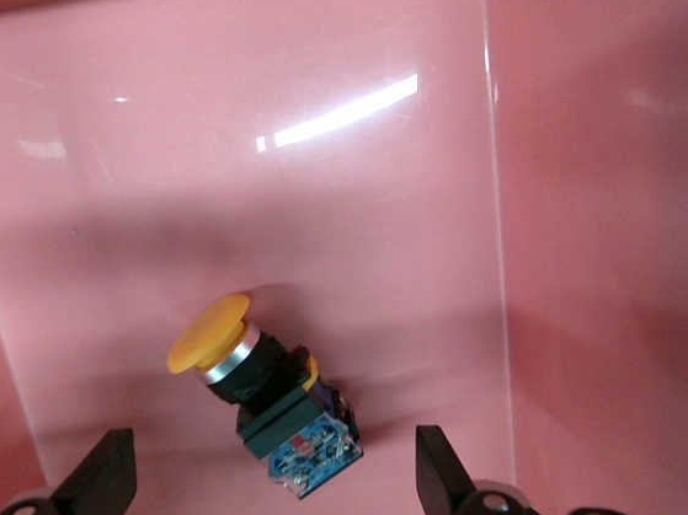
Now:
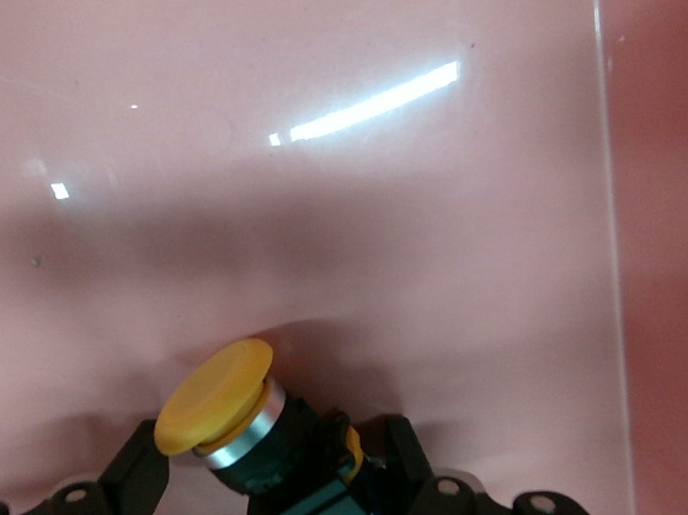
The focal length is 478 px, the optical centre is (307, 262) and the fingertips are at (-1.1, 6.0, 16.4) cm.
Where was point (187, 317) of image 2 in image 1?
[190, 285]
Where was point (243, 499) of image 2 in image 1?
[232, 413]
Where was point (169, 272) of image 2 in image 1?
[176, 250]
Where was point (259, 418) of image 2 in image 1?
[240, 346]
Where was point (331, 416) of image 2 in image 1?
[296, 351]
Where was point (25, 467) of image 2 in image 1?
[62, 415]
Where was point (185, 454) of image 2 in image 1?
[188, 372]
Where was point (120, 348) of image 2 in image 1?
[139, 313]
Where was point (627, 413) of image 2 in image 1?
[508, 368]
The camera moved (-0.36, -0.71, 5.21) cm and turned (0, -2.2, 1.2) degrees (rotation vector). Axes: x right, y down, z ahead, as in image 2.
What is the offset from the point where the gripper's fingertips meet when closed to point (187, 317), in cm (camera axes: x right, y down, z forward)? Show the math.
Same point in image 1: (190, 285)
Lens distortion: small
With the camera's turn undone = (190, 285) rotated by (0, 2.2, -1.2) degrees = (210, 287)
Shift in y = 287 - 317 = -30 px
Pixels from centre = 287 - 262 = 25 px
Depth = (focal length * move down - pixels from centre * move ahead) / shift = (478 * (-0.71) - 25 * 5.21) / (-30) = (-339.38 - 130.25) / (-30) = -469.63 / (-30) = 15.7 cm
Right of the camera = (x - centre x) * depth / focal length = (187 - 307) * 15.7 / 478 = -3.9 cm
Down from the camera = (y - centre y) * depth / focal length = (317 - 262) * 15.7 / 478 = 1.8 cm
Offset = (right, down, depth) - fingertips = (-3.9, 1.8, 15.7) - (-1.1, 6.0, 16.4) = (-2.8, -4.2, -0.7) cm
Between the fingers? no
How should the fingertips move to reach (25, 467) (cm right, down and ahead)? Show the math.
Same point in image 1: (62, 415)
Lens distortion: small
With the camera's turn undone = (62, 415) rotated by (0, 2.2, -1.2) degrees = (88, 417)
Shift in x = 88 - 25 = 63 px
Pixels from centre = 88 - 307 = -219 px
Depth = (focal length * move right - pixels from centre * move ahead) / shift = (478 * (-0.36) - (-219) * 5.21) / 63 = (-172.08 - (-1140.99)) / 63 = 968.91 / 63 = 15.4 cm
Right of the camera = (x - centre x) * depth / focal length = (25 - 307) * 15.4 / 478 = -9.1 cm
Down from the camera = (y - centre y) * depth / focal length = (467 - 262) * 15.4 / 478 = 6.6 cm
Offset = (right, down, depth) - fingertips = (-9.1, 6.6, 15.4) - (-1.1, 6.0, 16.4) = (-8.0, 0.6, -1.0) cm
Between the fingers? no
